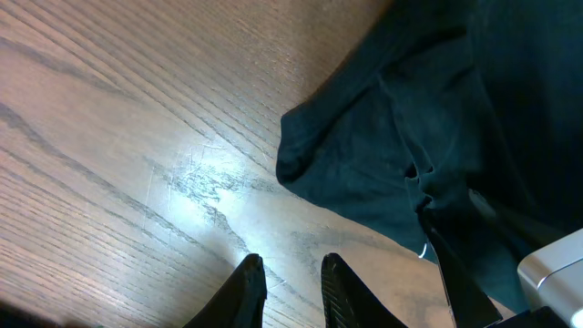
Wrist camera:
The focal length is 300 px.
> In the gripper's frame, where vertically is the fabric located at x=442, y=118 compared with the gripper's line of pointing? Reply in plain English.
Jog 1.2 centimeters up.
> What distance along the pointing axis separates the jaws from the fabric? Reply in plain English.
12.1 centimeters or so.
> how far sideways is the fabric from the tool tip
Reply in plain English.
10.1 centimeters to the right, more or less.
